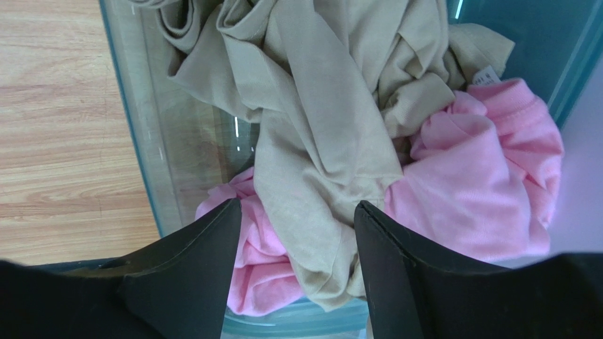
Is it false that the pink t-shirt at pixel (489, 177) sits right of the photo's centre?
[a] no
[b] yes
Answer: [a] no
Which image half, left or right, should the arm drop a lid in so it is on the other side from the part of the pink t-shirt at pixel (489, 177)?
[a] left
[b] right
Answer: [a] left
